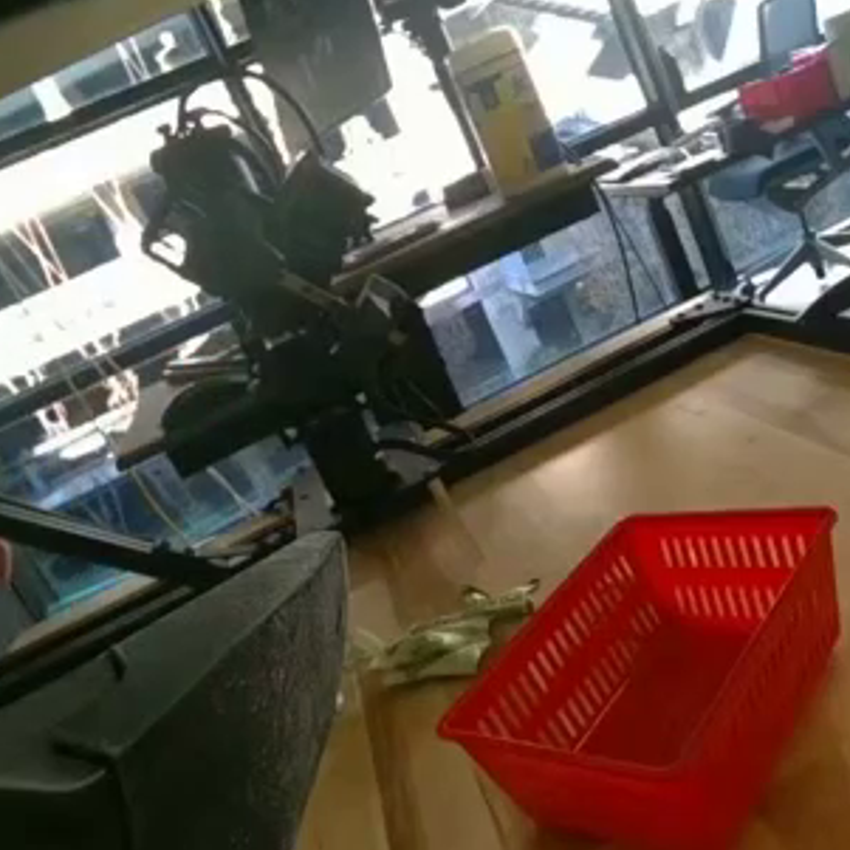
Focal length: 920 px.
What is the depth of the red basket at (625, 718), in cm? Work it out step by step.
Actual size: about 16.8 cm
Opposite edges: (548, 825), (828, 508)
Size in the image = sqrt((828 - 548)^2 + (825 - 508)^2) = 423 px
Depth = focal length * actual size / size in the image = 920 * 16.8 / 423 = 36.5 cm
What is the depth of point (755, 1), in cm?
316.1
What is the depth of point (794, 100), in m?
2.476
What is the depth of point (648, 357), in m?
0.821
